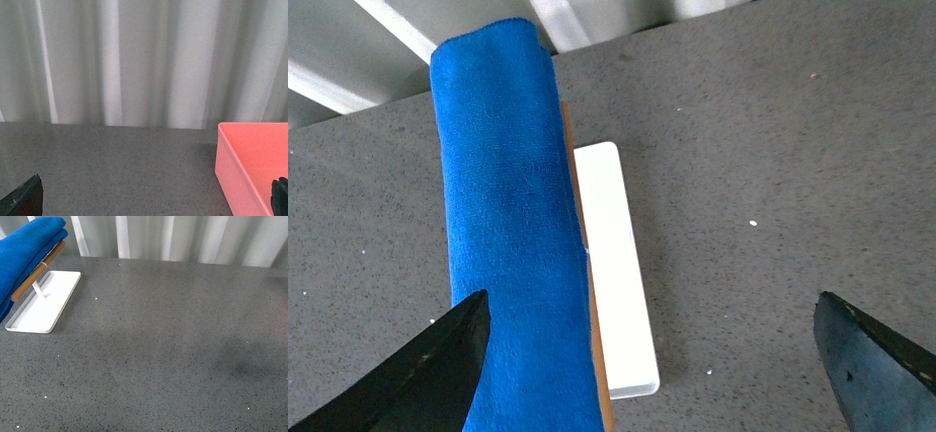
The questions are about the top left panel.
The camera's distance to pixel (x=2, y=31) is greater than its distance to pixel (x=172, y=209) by 6.2 inches.
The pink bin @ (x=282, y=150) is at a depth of 21.8 inches.
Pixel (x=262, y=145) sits 21.5 inches from the camera.
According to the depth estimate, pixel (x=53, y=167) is 21.4 inches from the camera.
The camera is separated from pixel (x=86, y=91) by 27.7 inches.
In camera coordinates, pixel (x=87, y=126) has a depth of 27.4 inches.
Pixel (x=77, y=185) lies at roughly 19.8 inches from the camera.
